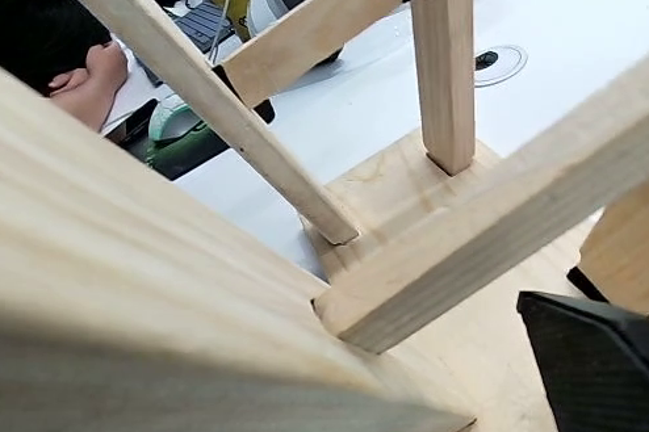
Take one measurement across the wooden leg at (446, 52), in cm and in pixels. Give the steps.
Real size ≈ 3.1 cm
Edges: (415, 53), (471, 52)
Size in the image = √((471 - 415)² + (53 - 52)²) = 56 px
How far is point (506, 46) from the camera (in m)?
0.326
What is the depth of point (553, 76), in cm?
28.5
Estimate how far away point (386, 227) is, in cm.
23.8
